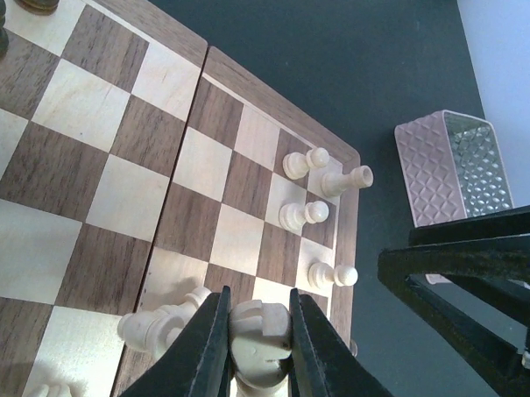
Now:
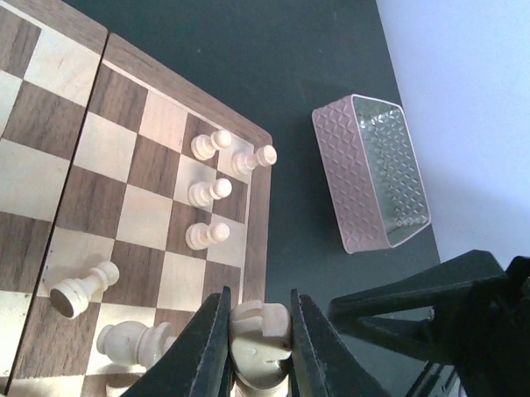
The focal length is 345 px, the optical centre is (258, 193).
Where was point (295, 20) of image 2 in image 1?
[379, 31]
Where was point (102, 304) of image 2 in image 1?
hidden
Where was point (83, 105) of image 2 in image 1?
[183, 120]
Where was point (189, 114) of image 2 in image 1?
[282, 130]
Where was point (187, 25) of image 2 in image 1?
[276, 37]
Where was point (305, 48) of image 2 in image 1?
[388, 60]
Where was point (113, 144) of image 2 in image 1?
[210, 160]
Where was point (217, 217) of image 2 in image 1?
[306, 242]
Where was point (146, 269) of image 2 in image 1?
[237, 296]
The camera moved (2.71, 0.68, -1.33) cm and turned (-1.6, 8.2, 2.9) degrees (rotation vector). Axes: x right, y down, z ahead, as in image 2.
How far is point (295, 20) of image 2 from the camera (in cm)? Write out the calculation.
In image 1: (379, 31)
Lens distortion: small
Without the rotation = (379, 31) rotated by (1.6, -8.2, -2.9) degrees = (319, 21)
Parallax in x = 319 - 295 = 24 px
Pixels from centre = 319 - 258 = 61 px
Depth = (focal length * move right - pixels from centre * move ahead) / parallax = (345 * 2.71 - 61 * (-1.33)) / 24 = (934.95 - (-81.13)) / 24 = 1016.08 / 24 = 42.3 cm
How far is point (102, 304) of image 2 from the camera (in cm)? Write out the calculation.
In image 1: hidden, so can't triangulate
Depth: about 16.1 cm
